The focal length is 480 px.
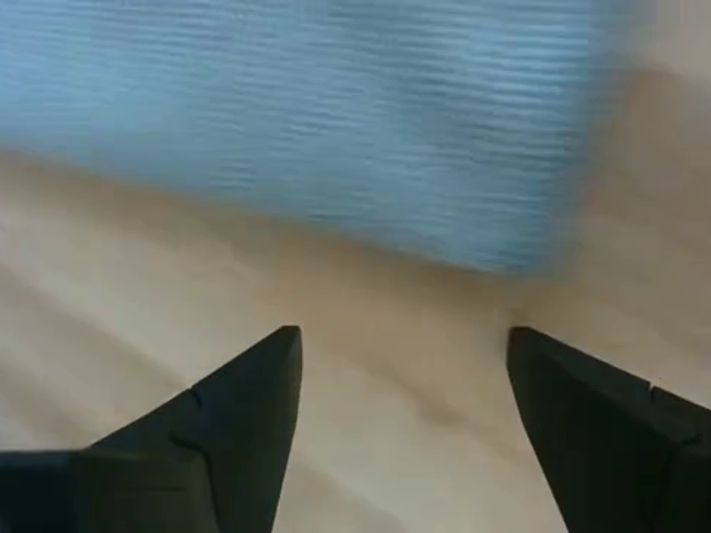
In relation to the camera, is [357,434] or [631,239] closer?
[631,239]

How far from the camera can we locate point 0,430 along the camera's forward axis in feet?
0.69

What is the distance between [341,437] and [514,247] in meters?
0.07

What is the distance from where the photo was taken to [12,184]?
15.9 centimetres

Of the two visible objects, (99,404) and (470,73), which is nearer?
(470,73)

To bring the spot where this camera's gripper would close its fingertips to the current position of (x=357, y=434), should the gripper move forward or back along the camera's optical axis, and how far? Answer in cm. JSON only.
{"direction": "forward", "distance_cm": 2.6}

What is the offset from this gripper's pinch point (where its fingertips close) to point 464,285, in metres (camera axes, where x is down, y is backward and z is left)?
(-0.015, 0.000, -0.010)

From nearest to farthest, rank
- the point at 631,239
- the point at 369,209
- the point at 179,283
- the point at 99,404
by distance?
the point at 631,239
the point at 369,209
the point at 179,283
the point at 99,404

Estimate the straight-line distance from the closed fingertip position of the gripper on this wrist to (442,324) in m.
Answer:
0.009

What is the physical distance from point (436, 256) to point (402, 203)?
0.01 m

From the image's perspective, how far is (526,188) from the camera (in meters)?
0.10

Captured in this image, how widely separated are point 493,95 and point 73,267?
0.461 feet

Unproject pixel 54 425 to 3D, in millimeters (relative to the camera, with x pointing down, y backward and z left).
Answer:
(63, -193, 119)

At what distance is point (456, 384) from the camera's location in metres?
0.12

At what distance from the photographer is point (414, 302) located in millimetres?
115

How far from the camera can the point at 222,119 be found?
4.74 inches

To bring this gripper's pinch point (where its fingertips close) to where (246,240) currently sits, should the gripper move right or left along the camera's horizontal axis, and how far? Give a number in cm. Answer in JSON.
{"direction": "left", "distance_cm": 4.4}

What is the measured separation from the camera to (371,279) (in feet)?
0.39

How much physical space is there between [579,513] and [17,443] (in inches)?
8.90

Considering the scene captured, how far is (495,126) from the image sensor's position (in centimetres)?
9.6

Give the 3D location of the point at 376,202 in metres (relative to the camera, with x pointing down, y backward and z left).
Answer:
(-0.015, -0.111, -0.005)

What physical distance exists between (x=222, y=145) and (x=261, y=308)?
0.04m

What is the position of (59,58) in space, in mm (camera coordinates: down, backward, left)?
(-57, -135, 81)

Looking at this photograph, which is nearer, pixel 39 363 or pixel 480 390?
pixel 480 390

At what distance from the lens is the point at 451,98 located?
97 millimetres

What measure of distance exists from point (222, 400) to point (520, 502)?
0.09 m

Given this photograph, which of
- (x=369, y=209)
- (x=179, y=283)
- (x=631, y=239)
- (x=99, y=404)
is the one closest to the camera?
(x=631, y=239)
